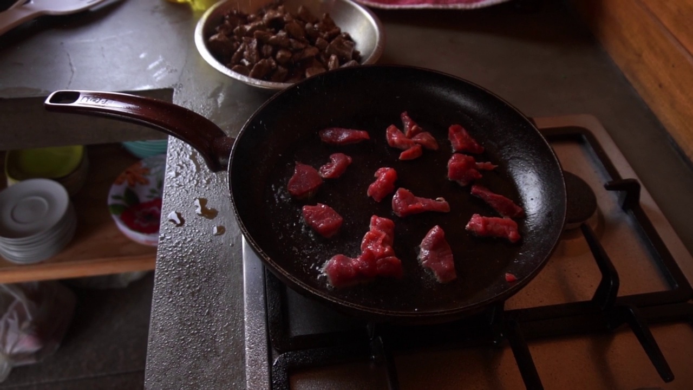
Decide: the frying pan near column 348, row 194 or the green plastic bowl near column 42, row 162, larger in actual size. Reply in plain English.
In real life, the frying pan.
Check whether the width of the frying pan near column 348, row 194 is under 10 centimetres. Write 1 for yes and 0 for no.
0
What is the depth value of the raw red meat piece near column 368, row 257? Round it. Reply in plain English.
Estimated at 49 centimetres.
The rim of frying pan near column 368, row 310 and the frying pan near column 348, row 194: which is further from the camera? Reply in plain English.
The frying pan sits farther back.
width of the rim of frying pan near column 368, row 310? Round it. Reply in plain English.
That'd be about 24 centimetres.
